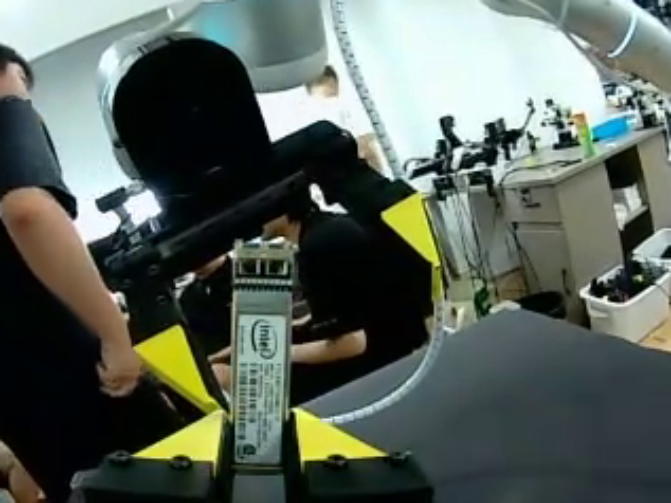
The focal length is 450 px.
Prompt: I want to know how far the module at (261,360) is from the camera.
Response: approx. 0.098 meters

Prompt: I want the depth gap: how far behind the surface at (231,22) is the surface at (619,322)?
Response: approx. 1.225 meters

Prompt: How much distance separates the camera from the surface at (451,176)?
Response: approx. 2.346 meters

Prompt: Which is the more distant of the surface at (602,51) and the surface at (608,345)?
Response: the surface at (602,51)

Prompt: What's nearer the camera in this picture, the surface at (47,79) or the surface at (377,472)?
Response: the surface at (377,472)

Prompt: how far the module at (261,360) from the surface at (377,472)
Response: approx. 0.037 meters

